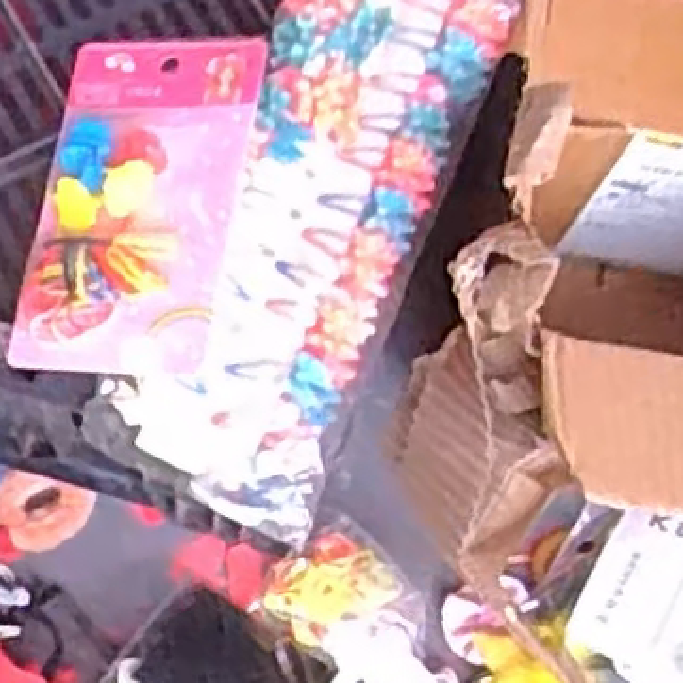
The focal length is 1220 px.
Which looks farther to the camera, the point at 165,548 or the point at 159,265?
the point at 165,548

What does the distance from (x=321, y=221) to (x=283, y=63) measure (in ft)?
0.20

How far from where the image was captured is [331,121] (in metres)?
0.47

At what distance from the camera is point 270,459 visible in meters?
0.44

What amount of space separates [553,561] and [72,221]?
0.999 feet

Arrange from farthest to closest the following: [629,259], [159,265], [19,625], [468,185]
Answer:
[629,259], [19,625], [468,185], [159,265]

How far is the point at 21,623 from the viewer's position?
58.3 cm

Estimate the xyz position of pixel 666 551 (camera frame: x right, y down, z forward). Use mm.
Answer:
(158, 103, 603)

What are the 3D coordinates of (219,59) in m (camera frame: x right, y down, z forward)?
(-0.047, -0.107, 0.476)

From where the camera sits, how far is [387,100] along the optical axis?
47.9 centimetres

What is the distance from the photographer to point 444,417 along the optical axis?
0.47 m

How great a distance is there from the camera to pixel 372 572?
0.60m

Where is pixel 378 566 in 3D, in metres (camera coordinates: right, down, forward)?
(0.019, 0.112, 0.606)

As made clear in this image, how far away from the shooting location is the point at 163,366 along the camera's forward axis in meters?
0.43

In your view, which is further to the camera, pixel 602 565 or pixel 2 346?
pixel 602 565

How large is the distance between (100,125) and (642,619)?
34.4 cm

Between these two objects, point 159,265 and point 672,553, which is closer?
point 159,265

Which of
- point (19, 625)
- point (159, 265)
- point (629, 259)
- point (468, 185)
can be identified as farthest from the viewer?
point (629, 259)

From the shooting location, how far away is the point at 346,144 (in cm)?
47.3

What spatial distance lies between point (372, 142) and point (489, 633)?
0.26 m

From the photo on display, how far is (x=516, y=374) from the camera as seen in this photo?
479mm

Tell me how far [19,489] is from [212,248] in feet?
0.74

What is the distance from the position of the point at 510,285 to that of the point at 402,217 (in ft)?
0.16
